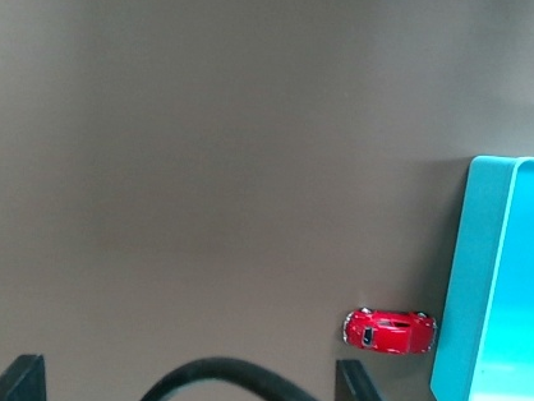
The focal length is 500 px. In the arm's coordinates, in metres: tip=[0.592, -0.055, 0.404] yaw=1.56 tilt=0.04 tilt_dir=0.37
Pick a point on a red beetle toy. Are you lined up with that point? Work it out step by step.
Red beetle toy: at (369, 330)
Spot straight below the gripper: (194, 368)
Error right in the picture ≈ 0.168 m
Error up in the picture ≈ -0.144 m (as if seen from straight overhead; perspective puts the point's pixel above the landing spot)
Picture right, in the arm's axes = (cos(yaw), sin(yaw)) = (cos(1.56), sin(1.56)) = (0.011, 1.000)
Picture up, in the arm's axes = (-sin(yaw), cos(yaw)) = (-1.000, 0.011)
Move = error right × picture right + error up × picture up = 0.168 × (0.011, 1.000) + (-0.144) × (-1.000, 0.011) = (0.146, 0.166) m
New position = tip + move = (0.592, -0.055) + (0.146, 0.166) = (0.738, 0.111) m
Distance to move = √(0.146² + 0.166²) = 0.221 m
Lined up (within 0.02 m)? 0.221 ≥ 0.02, so no
